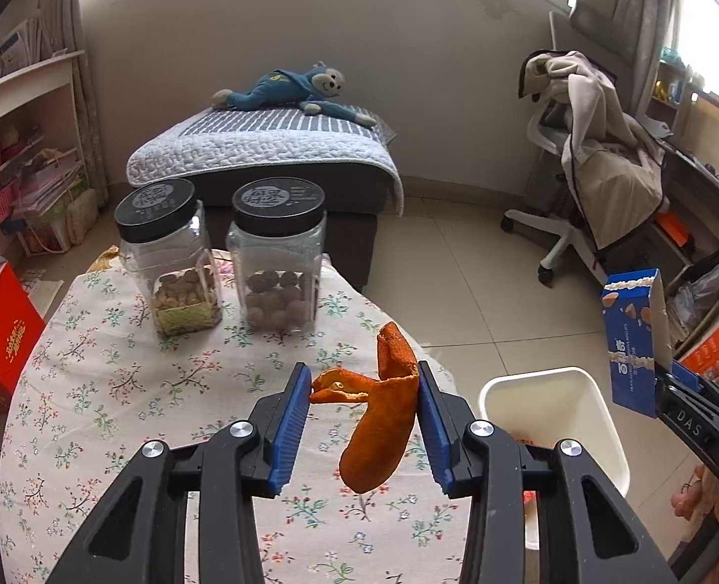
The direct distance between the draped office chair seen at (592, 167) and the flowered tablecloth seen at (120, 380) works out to 109.3 centimetres.
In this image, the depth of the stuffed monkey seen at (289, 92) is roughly 68.2 centimetres.
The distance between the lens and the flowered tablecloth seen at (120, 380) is 26.6 centimetres.
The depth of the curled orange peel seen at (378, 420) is 10.0 centimetres.
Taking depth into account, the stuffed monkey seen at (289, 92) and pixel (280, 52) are 31.1 centimetres apart.
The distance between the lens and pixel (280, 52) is 78.3 centimetres.
